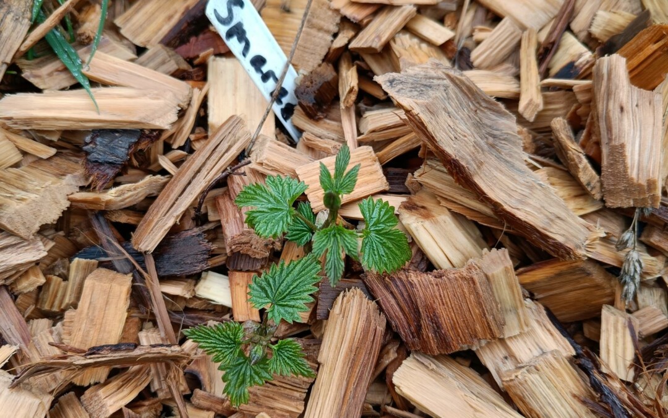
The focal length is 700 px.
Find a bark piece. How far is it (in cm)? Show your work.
Location: (490, 144)
Endpoints: (406, 70), (581, 257)
Span in pixels = √((581 - 406)² + (257 - 70)²) = 256 px
True span ≈ 9.9 cm
Distance = focal length · true span / span in pixels = 700 · 9.9 / 256 = 27.1 cm
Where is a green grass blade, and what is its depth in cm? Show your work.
Location: (68, 58)
Endpoints: (40, 11), (99, 111)
Span in pixels = √((99 - 40)² + (111 - 11)²) = 116 px
True span ≈ 5.1 cm
Distance = focal length · true span / span in pixels = 700 · 5.1 / 116 = 30.8 cm
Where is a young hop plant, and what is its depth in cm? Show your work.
Location: (300, 274)
Endpoints: (226, 392), (358, 166)
Span in pixels = √((358 - 226)² + (392 - 166)²) = 262 px
True span ≈ 9.7 cm
Distance = focal length · true span / span in pixels = 700 · 9.7 / 262 = 25.9 cm
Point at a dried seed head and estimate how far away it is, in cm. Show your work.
Location: (631, 275)
Endpoints: (627, 301), (634, 249)
Span in pixels = √((634 - 627)² + (301 - 249)²) = 52 px
True span ≈ 2.1 cm
Distance = focal length · true span / span in pixels = 700 · 2.1 / 52 = 28.3 cm
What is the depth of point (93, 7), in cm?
32.0
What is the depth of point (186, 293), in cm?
29.6
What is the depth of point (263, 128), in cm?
31.8
